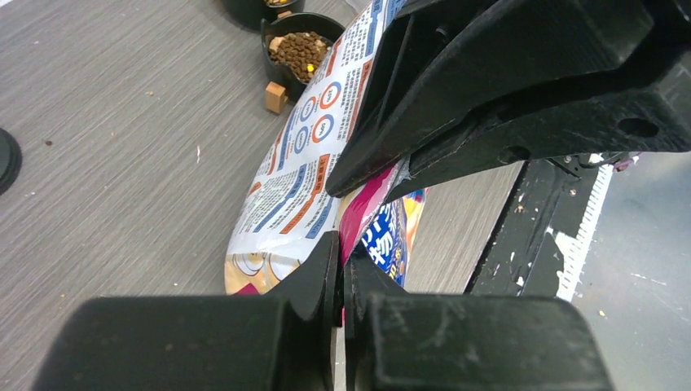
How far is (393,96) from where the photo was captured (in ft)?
0.431

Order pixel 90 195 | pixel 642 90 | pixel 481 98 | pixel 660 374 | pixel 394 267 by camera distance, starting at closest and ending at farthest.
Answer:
pixel 642 90 → pixel 481 98 → pixel 394 267 → pixel 90 195 → pixel 660 374

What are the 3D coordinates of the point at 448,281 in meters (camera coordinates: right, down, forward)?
(0.132, 0.109, 0.448)

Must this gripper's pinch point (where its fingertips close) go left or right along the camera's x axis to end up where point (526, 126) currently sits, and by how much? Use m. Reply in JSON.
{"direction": "right", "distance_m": 0.053}

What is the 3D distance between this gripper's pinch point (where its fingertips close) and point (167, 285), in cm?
30.9

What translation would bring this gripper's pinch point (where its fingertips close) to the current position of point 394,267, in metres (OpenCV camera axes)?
(0.033, 0.025, 0.066)

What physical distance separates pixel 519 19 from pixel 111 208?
44.7 cm

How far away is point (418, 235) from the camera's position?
462 millimetres

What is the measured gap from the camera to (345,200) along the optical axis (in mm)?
156

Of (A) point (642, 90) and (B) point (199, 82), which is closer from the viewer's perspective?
(A) point (642, 90)

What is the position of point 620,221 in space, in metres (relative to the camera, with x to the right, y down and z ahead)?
(0.425, 0.038, 0.538)

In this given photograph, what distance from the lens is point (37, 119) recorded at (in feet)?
1.360

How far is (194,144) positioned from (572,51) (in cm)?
44.5

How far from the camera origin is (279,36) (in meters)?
0.488

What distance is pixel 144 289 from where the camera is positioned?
14.72 inches

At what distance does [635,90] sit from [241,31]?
0.548m

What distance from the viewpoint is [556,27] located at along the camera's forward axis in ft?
0.214

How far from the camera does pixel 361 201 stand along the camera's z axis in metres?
0.138

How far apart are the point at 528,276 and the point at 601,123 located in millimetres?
450

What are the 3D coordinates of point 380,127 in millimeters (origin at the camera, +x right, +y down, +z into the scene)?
(13, -26, 134)

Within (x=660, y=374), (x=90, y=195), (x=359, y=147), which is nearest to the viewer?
(x=359, y=147)

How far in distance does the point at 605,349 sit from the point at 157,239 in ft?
1.886

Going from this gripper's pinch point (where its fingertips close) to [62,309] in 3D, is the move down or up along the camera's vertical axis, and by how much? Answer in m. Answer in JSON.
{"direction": "down", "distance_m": 0.096}

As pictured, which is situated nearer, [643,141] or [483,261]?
[643,141]

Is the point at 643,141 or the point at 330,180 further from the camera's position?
the point at 330,180

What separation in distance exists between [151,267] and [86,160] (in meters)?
0.154

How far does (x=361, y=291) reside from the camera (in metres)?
0.084
